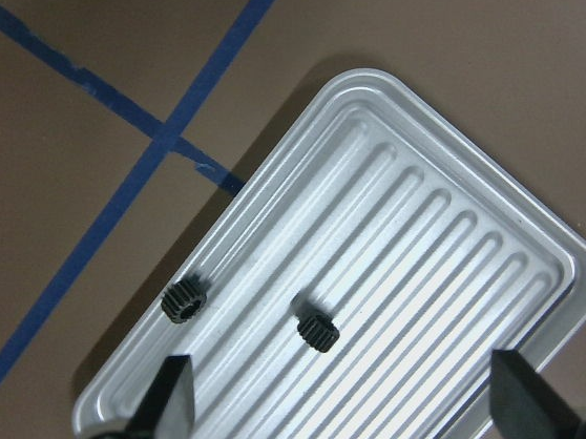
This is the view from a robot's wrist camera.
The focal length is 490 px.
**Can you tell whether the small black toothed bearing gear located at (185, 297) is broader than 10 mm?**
Yes.

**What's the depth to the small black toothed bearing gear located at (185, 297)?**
246 mm.

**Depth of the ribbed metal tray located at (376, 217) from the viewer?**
264 mm.

